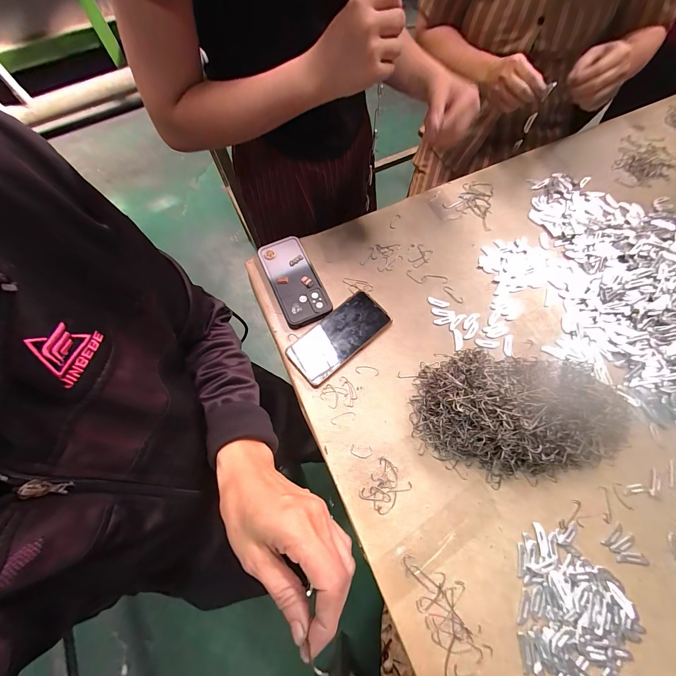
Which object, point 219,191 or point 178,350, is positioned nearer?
point 178,350

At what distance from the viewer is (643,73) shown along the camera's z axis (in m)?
0.853

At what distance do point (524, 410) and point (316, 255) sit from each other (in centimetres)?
39.6

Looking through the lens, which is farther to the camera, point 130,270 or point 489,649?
point 489,649

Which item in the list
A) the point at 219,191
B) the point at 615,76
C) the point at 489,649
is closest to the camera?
the point at 489,649

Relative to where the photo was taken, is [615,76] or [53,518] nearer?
[53,518]

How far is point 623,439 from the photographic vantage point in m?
0.348

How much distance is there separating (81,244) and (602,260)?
711mm

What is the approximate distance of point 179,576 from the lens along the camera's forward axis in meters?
0.378

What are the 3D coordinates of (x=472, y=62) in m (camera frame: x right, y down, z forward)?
(0.285, -0.582, 0.618)

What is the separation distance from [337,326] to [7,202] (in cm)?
36.6

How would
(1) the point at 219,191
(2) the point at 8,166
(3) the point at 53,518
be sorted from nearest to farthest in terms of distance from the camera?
1. (2) the point at 8,166
2. (3) the point at 53,518
3. (1) the point at 219,191

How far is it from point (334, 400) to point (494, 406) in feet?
0.698

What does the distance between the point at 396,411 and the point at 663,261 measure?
0.515 metres

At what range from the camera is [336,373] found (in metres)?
0.452

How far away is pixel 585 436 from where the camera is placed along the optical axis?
34.4 centimetres

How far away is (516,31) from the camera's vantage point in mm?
596

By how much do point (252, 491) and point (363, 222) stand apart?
0.496 m

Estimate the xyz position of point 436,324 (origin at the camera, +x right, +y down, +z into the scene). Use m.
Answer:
(0.163, -0.023, 0.484)

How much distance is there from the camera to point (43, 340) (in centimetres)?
16.2

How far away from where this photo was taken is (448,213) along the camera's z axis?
1.879 feet

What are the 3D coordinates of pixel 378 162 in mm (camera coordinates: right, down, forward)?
(181, -779, 1296)

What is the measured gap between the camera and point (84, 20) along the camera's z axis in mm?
1504
